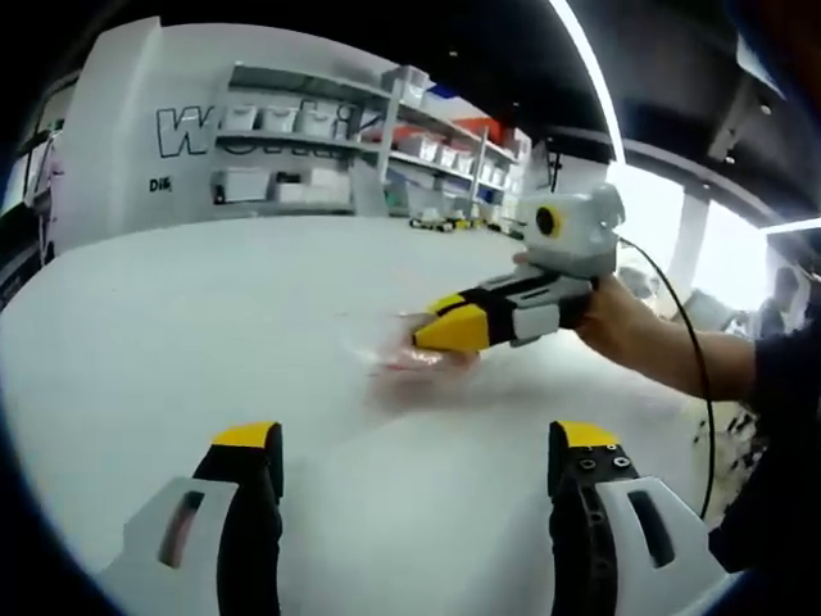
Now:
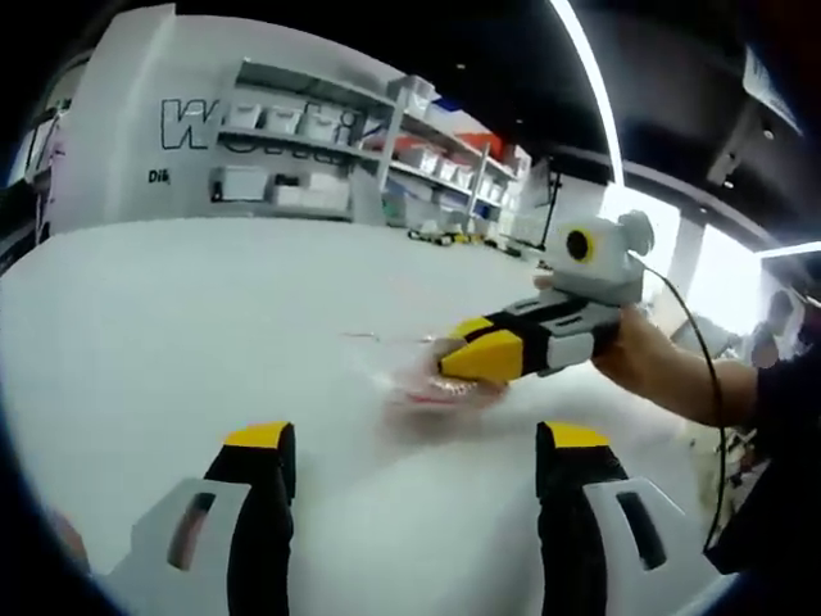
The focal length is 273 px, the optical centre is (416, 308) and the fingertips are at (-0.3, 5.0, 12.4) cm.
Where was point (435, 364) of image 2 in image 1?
[410, 337]
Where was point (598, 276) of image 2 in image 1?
[565, 250]
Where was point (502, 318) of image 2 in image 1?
[473, 294]
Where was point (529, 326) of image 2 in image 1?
[496, 300]
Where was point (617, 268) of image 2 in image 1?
[584, 242]
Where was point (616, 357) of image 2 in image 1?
[593, 328]
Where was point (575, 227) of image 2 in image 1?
[542, 204]
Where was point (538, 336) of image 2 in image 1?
[503, 309]
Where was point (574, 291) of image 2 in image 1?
[546, 266]
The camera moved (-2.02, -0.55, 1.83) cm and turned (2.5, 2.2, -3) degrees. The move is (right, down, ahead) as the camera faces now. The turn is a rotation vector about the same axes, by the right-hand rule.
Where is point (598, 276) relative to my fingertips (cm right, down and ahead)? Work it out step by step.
In image 1: (565, 250)
Lens distortion: too large to triangulate
Estimated depth: about 16.9 cm
Right of the camera: about 13.6 cm
Down from the camera: about -2.4 cm
Offset = (right, down, depth) - fingertips = (13.6, -2.4, 16.9) - (-0.3, 5.0, 12.4) = (13.9, -7.4, 4.5) cm
Would closing now pinch that exact spot? no
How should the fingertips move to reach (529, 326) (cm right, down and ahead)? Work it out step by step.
In image 1: (496, 300)
Lens distortion: too large to triangulate
Estimated depth: about 15.9 cm
Right of the camera: about 7.0 cm
Down from the camera: about 1.1 cm
Offset = (right, down, depth) - fingertips = (7.0, 1.1, 15.9) - (-0.3, 5.0, 12.4) = (7.3, -3.9, 3.5) cm
Would closing now pinch that exact spot? no
